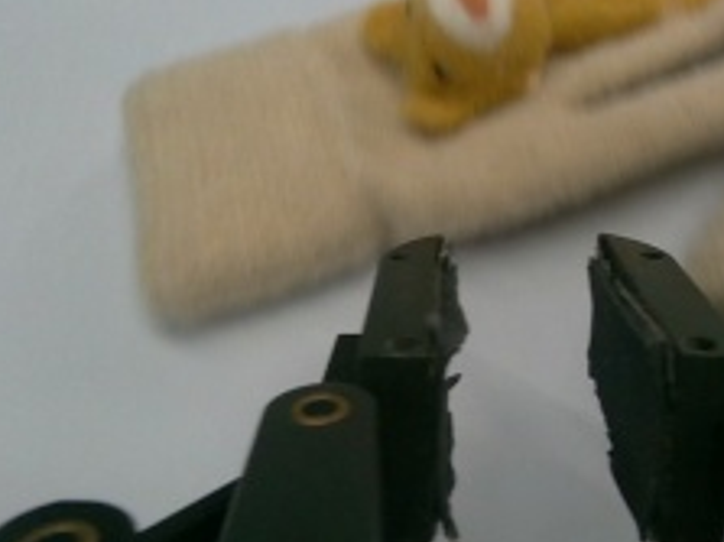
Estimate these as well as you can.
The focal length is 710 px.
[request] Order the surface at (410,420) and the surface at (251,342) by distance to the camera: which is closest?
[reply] I'd say the surface at (410,420).
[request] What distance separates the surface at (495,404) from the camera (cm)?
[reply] Around 14.2 cm.
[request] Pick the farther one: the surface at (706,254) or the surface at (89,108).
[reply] The surface at (89,108), by depth.
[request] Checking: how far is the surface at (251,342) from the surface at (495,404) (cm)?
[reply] That's roughly 5.6 cm.
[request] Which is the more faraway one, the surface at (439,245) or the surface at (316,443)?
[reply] It's the surface at (439,245).
